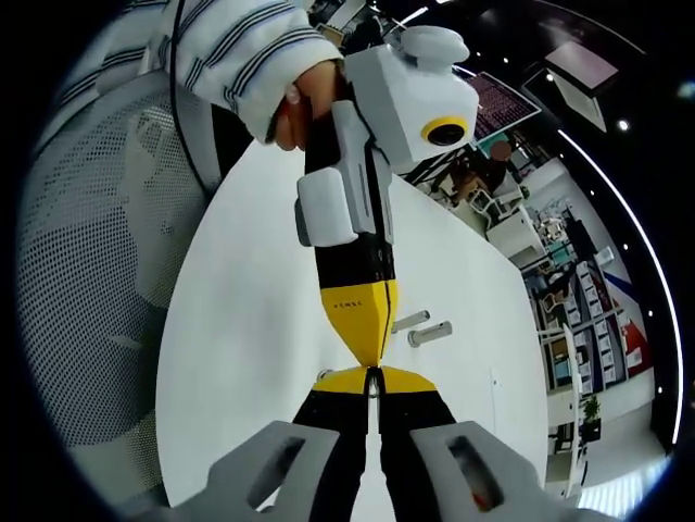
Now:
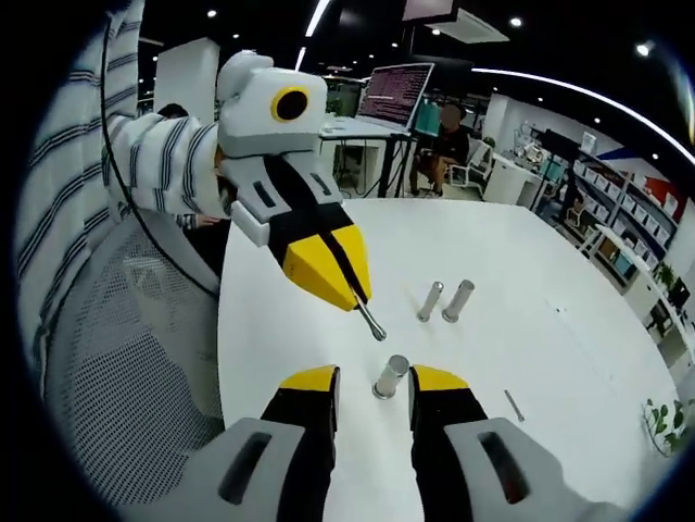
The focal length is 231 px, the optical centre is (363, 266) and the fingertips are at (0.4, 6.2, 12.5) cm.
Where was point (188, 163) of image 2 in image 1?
[262, 57]
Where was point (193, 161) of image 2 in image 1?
[270, 59]
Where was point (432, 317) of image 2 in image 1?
[399, 332]
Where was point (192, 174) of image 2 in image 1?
[258, 72]
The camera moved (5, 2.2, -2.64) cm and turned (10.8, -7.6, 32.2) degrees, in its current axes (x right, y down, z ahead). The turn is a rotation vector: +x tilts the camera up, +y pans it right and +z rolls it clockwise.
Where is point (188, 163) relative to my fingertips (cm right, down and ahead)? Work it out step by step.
In image 1: (262, 57)
Lens distortion: too large to triangulate
Depth by eye ≈ 15.0 cm
Right of the camera ≈ -16.0 cm
Down from the camera ≈ -9.4 cm
Offset = (right, down, depth) - fingertips = (-16.0, -9.4, 15.0) - (0.4, 6.2, 12.5) = (-16.4, -15.6, 2.5) cm
Between the fingers? no
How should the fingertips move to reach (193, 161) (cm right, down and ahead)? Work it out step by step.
In image 1: (270, 59)
Lens distortion: too large to triangulate
Depth by eye ≈ 14.9 cm
Right of the camera ≈ -15.2 cm
Down from the camera ≈ -9.4 cm
Offset = (right, down, depth) - fingertips = (-15.2, -9.4, 14.9) - (0.4, 6.2, 12.5) = (-15.6, -15.6, 2.4) cm
Between the fingers? no
